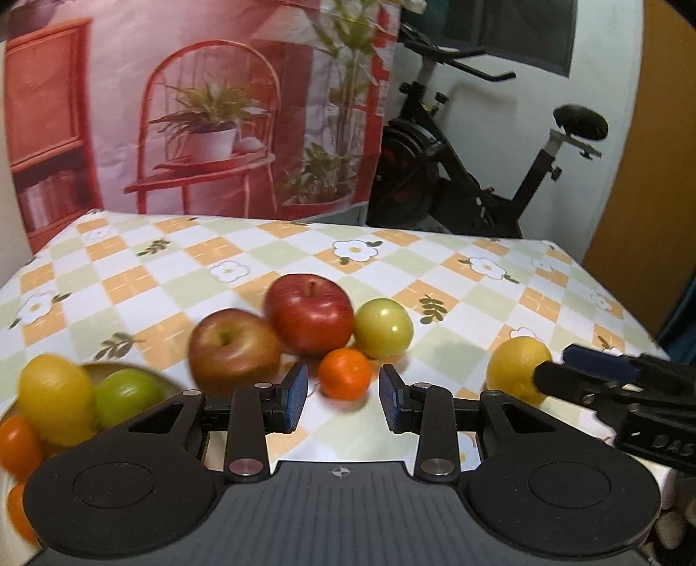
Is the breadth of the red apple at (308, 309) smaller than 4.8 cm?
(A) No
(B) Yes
(A) No
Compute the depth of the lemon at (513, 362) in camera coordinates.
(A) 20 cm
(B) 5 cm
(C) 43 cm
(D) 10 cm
(A) 20 cm
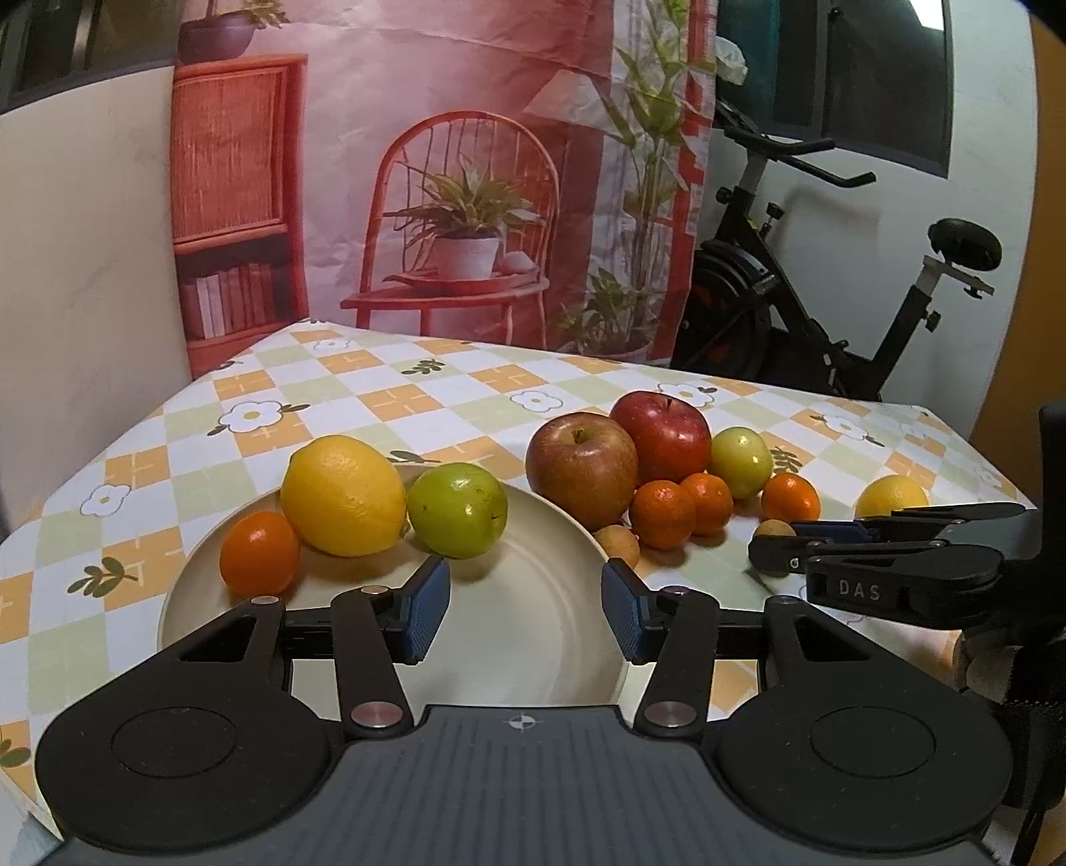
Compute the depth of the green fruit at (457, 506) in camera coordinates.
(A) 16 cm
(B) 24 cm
(B) 24 cm
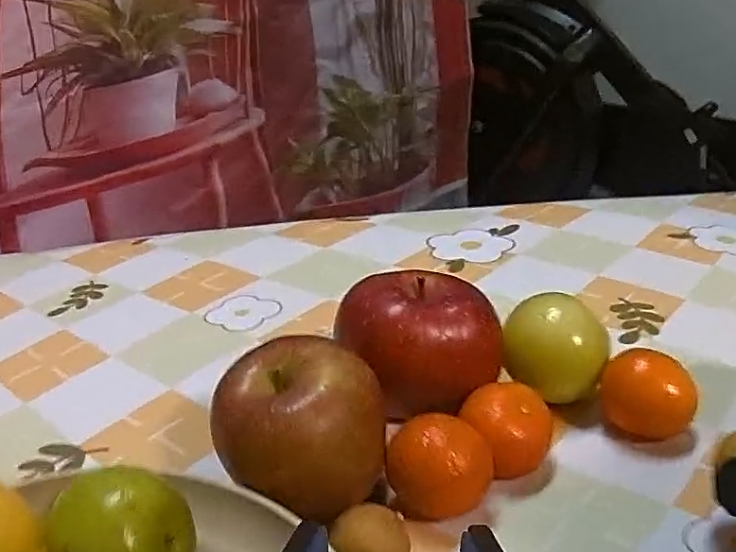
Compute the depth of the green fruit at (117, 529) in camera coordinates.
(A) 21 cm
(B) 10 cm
(A) 21 cm
